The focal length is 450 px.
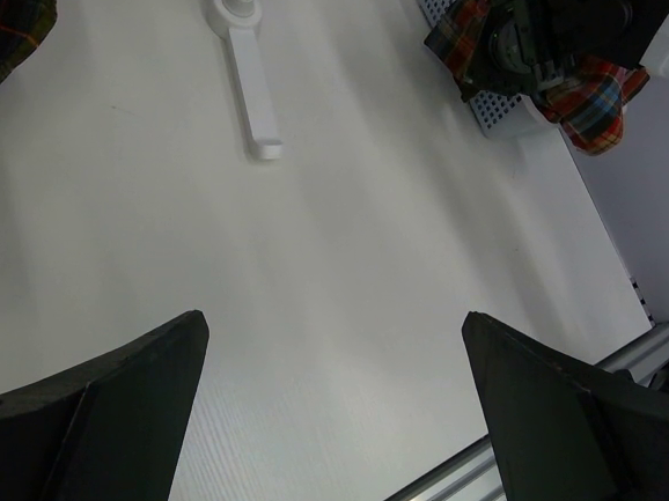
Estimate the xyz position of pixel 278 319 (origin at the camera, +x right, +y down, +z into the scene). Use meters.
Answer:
(-0.053, 0.066, 0.430)

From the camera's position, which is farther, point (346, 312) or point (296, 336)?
point (346, 312)

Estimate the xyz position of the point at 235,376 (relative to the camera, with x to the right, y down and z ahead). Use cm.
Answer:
(-8.7, 11.1, 39.4)

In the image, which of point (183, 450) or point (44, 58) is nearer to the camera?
point (183, 450)

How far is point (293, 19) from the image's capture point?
0.573m

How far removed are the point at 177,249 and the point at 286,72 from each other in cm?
26.0

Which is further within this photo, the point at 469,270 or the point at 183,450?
the point at 469,270

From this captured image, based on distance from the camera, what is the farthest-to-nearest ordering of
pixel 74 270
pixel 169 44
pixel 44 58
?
pixel 169 44 > pixel 44 58 > pixel 74 270

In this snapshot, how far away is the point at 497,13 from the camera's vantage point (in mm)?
472

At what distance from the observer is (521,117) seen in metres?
0.584

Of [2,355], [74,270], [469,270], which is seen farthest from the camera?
[469,270]

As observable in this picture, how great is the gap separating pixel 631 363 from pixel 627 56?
1.618 ft

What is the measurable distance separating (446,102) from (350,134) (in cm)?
19.5

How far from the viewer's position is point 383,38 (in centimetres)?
64.1

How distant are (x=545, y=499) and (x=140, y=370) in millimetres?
91

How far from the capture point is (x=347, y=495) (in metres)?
0.403

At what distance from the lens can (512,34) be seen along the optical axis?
1.395 ft

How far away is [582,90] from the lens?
507 mm

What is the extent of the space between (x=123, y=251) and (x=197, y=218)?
72 mm

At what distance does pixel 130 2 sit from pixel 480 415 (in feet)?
1.913

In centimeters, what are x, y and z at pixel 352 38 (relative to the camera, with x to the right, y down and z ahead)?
(2.4, -28.4, 61.0)

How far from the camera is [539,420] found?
94 millimetres

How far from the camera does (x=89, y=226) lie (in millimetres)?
381
